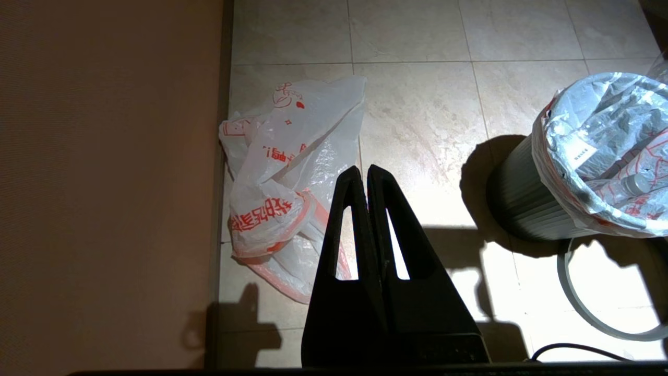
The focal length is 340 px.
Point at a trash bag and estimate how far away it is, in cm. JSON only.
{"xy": [599, 136], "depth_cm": 62.1}
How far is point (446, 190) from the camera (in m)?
0.83
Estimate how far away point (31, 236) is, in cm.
24.4
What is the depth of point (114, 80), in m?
0.36
